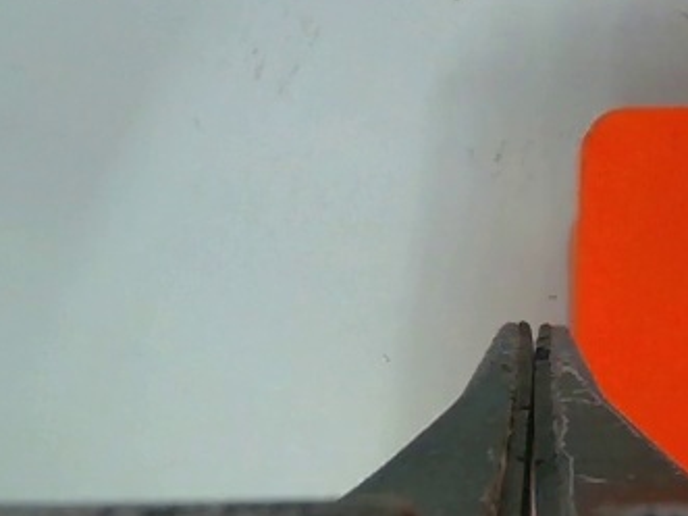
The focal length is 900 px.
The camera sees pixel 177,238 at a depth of 0.326 meters.
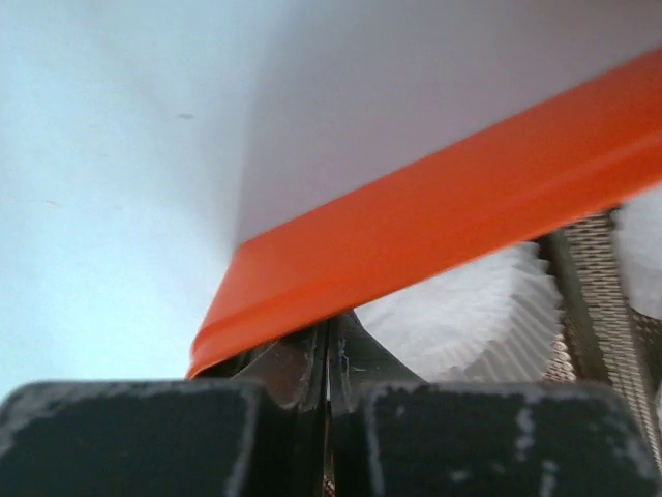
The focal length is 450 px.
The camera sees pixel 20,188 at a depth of 0.154 meters.
